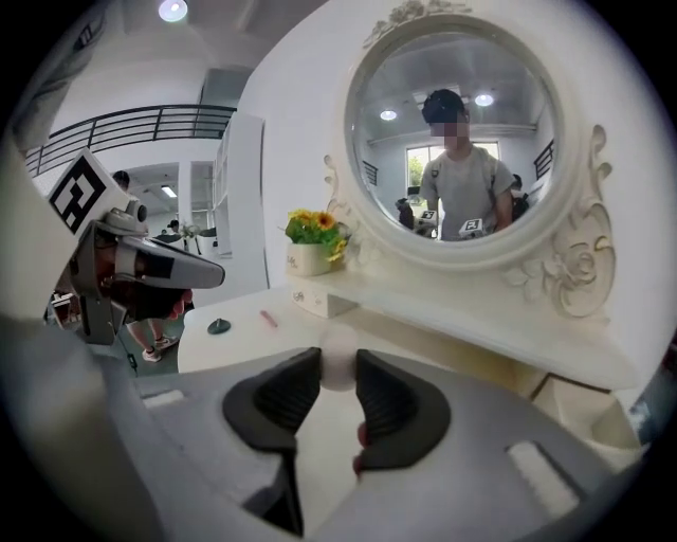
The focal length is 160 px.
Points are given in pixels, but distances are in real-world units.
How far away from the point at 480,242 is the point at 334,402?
31.8 cm

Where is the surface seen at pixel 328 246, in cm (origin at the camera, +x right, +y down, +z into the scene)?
(-2.5, -5.3, 36.2)

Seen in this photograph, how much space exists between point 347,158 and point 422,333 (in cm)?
43.5

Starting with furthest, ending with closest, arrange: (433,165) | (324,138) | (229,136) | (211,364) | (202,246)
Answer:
(202,246) → (229,136) → (324,138) → (433,165) → (211,364)

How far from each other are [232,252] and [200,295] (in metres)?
0.38

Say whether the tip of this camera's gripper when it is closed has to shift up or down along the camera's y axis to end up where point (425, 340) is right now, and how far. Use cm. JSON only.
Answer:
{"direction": "down", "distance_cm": 8.4}

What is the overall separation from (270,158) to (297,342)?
116.4cm

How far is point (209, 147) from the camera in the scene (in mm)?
2184

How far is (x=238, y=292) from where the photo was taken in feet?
3.64

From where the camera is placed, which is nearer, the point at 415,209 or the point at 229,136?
the point at 415,209

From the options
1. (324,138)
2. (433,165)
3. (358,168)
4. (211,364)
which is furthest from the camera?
(324,138)

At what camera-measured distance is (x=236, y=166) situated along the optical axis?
3.064 ft

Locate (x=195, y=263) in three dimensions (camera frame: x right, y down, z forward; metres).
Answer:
(-0.136, -0.006, 0.121)

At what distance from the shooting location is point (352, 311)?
391 mm

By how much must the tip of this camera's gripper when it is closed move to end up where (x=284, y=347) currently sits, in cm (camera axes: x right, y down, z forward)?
(-9.4, 8.9, 16.0)

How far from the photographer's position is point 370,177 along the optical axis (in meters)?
0.36

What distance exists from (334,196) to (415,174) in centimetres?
21.1

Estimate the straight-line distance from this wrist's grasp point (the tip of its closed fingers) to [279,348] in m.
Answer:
0.21

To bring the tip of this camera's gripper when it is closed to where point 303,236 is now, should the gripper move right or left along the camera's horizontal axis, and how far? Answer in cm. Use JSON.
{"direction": "left", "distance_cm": 7.9}

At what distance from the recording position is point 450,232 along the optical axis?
266 millimetres

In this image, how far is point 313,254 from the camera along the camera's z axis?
36.8 centimetres

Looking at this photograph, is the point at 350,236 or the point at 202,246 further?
the point at 202,246

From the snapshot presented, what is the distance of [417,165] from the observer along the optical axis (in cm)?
28.0

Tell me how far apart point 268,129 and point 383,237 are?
130.5 centimetres

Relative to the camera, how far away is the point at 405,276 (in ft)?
1.06

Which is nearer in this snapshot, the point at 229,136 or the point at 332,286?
the point at 332,286

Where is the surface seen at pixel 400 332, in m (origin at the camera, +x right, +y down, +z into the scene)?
(0.124, 0.130, 0.304)
